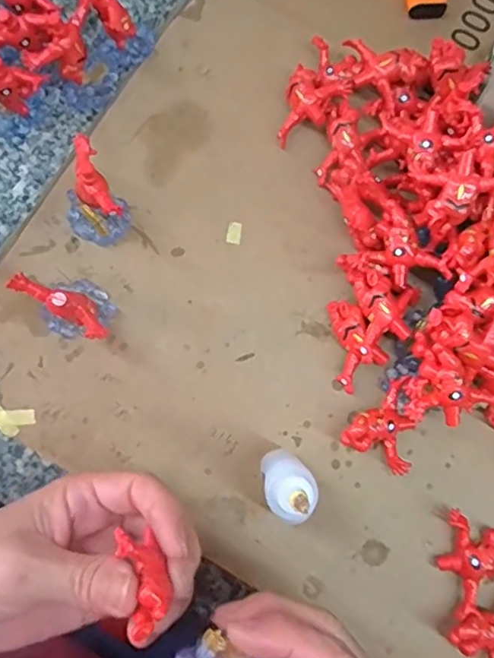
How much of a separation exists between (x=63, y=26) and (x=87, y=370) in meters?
0.183

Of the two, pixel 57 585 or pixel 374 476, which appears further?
pixel 374 476

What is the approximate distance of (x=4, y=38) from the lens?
0.316 metres

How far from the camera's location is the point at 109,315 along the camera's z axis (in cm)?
32.2

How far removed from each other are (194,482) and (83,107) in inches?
8.98

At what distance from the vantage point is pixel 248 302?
32.9 cm

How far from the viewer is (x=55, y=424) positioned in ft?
1.026

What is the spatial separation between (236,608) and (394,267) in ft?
0.600

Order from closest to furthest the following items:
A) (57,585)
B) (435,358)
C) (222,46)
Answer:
(57,585), (435,358), (222,46)

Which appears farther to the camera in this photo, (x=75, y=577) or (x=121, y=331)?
(x=121, y=331)

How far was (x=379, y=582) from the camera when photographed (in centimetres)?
30.6

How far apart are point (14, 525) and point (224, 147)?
23.2cm

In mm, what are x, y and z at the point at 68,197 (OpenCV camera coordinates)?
(-101, -74, 332)

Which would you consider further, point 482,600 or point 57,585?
point 482,600

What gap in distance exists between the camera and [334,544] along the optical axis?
0.309 m

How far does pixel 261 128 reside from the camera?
35.2cm

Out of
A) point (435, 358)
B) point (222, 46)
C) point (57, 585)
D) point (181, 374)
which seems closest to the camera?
point (57, 585)

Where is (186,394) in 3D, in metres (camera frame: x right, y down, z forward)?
(-0.033, 0.035, 0.319)

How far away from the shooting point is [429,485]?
0.314 metres

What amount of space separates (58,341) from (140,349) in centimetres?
4.5

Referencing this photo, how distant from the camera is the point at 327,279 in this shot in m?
0.334

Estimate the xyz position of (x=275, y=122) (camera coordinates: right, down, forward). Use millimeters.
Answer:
(17, -123, 352)

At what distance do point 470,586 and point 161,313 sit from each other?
21.1cm
